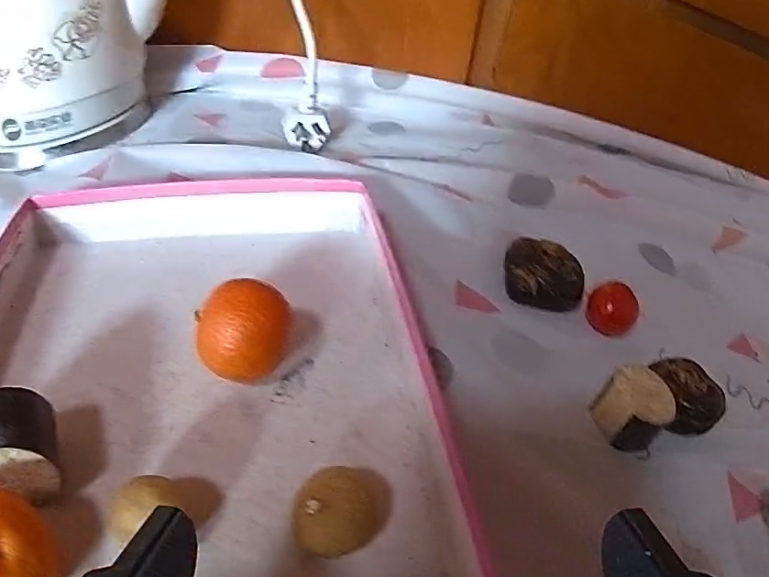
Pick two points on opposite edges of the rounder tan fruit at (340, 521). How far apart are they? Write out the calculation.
Actual size ≈ 2.7 cm
Edge pixels: (338, 558), (344, 466)
Apparent size = sqrt((344 - 338)^2 + (558 - 466)^2) = 92 px
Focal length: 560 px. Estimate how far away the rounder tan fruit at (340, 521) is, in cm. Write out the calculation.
Distance from the camera = focal length * actual size / apparent size = 560 * 2.7 / 92 = 16.4 cm
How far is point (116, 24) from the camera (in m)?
0.305
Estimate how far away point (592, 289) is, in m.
0.308
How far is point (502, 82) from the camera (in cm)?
45.2
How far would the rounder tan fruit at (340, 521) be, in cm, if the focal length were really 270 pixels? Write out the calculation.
Distance from the camera = focal length * actual size / apparent size = 270 * 2.7 / 92 = 7.9 cm
